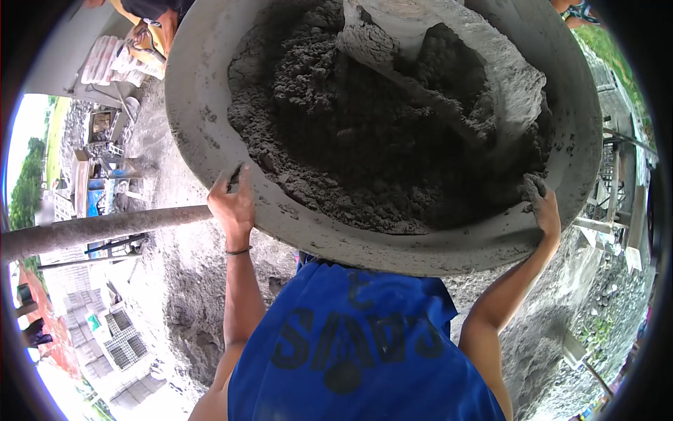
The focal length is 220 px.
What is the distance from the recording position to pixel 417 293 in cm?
31.1

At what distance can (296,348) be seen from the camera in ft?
0.585

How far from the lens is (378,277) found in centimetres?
29.0

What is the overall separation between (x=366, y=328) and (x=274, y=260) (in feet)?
4.705

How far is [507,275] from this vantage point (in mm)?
312

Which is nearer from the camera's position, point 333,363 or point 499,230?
point 333,363

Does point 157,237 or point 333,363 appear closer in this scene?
point 333,363

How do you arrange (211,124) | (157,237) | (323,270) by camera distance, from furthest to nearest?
1. (157,237)
2. (211,124)
3. (323,270)

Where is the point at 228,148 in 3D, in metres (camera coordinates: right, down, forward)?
(-0.316, -0.211, 0.577)

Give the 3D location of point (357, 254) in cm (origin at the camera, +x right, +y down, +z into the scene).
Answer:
(4.1, 6.1, 36.1)

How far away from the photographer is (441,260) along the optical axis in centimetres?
35.3

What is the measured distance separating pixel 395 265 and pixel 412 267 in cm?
3.0

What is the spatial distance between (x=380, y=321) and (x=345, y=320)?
39 mm

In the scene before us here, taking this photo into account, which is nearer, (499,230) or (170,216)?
(170,216)

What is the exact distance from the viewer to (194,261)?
5.636 feet

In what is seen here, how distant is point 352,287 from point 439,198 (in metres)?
0.609

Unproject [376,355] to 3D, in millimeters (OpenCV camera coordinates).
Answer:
(41, 132, 175)

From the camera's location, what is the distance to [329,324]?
0.217 meters

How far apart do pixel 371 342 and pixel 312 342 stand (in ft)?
0.192

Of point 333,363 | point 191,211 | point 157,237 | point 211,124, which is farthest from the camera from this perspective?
point 157,237

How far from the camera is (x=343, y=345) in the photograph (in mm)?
188

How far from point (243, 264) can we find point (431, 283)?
32.2cm

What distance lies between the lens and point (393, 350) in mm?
180
